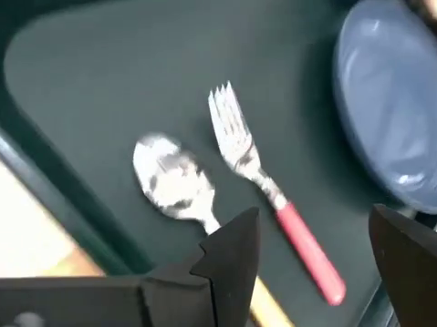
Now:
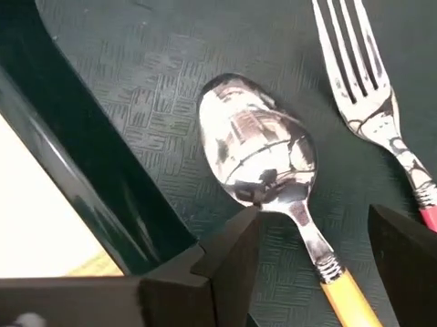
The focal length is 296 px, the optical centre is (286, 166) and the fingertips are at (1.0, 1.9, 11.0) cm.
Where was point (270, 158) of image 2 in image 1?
[186, 183]
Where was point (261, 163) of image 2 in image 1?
[180, 186]
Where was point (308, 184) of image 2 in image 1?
[209, 200]
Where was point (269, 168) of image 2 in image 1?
[186, 189]
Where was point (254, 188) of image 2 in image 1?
[176, 203]
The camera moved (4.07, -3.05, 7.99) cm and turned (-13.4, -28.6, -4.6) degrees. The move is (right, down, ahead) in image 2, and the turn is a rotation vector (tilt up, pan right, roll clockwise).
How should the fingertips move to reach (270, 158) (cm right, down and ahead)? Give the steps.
In image 1: (186, 183)
Lens distortion: small
With the camera's turn undone = (186, 183) rotated by (13.4, 28.6, 4.6) degrees = (340, 111)
Parallax in x = 340 - 270 = 70 px
Pixels from centre = 340 - 286 = 54 px
Depth = (focal length * move right - pixels from centre * move ahead) / parallax = (296 * 4.07 - 54 * 7.99) / 70 = (1204.72 - 431.46) / 70 = 773.26 / 70 = 11.0 cm
Right of the camera = (x - centre x) * depth / focal length = (270 - 286) * 11.0 / 296 = -0.6 cm
Down from the camera = (y - centre y) * depth / focal length = (158 - 166) * 11.0 / 296 = -0.3 cm
From the fingertips = (right, down, depth) - fingertips = (-0.6, -0.3, 11.0) - (1.0, 1.9, 11.0) = (-1.6, -2.2, 0.0) cm
Is that point where the fingertips would close? no
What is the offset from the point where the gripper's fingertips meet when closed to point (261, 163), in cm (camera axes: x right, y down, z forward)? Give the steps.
In image 1: (180, 186)
Lens distortion: small
With the camera's turn undone = (180, 186) rotated by (13.4, 28.6, 4.6) degrees = (334, 113)
Parallax in x = 334 - 261 = 73 px
Pixels from centre = 334 - 286 = 48 px
Depth = (focal length * move right - pixels from centre * move ahead) / parallax = (296 * 4.07 - 48 * 7.99) / 73 = (1204.72 - 383.52) / 73 = 821.2 / 73 = 11.2 cm
Right of the camera = (x - centre x) * depth / focal length = (261 - 286) * 11.2 / 296 = -0.9 cm
Down from the camera = (y - centre y) * depth / focal length = (163 - 166) * 11.2 / 296 = -0.1 cm
From the fingertips = (right, down, depth) - fingertips = (-0.9, -0.1, 11.2) - (1.0, 1.9, 11.0) = (-1.9, -2.0, 0.2) cm
Is that point where the fingertips would close? no
